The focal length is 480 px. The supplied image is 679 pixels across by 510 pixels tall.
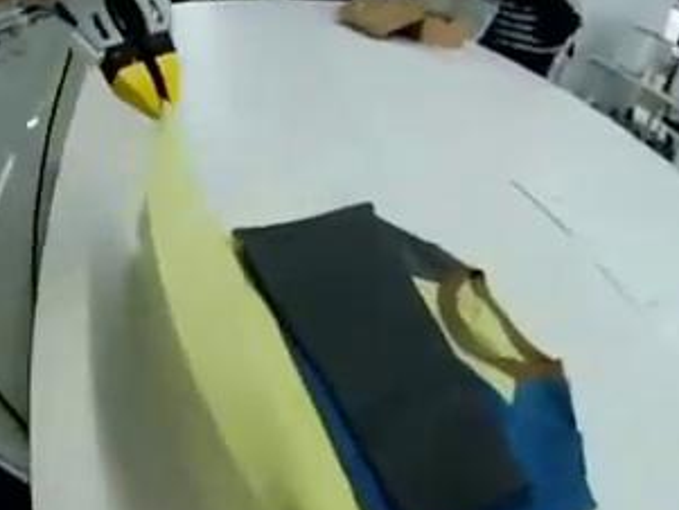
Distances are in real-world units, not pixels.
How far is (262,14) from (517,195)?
1.17m

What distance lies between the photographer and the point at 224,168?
0.53 m

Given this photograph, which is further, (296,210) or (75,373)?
(296,210)

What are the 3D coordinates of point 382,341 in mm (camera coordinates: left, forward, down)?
(-31, 339, 62)

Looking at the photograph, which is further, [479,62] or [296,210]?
[479,62]

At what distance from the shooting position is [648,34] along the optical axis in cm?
207.1

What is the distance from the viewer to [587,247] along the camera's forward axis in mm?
515

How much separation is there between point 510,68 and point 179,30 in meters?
0.90

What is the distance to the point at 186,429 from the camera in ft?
0.89

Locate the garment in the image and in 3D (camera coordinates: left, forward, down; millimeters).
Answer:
(407,368), at (-47, 322, 78)

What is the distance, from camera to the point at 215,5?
1.55 meters

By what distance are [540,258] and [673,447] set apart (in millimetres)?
238

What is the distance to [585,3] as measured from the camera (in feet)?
7.61

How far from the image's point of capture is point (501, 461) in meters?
0.27

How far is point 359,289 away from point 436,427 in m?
0.13

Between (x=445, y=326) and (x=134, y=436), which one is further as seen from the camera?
(x=445, y=326)

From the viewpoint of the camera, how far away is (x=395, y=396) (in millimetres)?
302

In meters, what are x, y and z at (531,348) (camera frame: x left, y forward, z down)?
(-0.155, 0.359, 0.071)
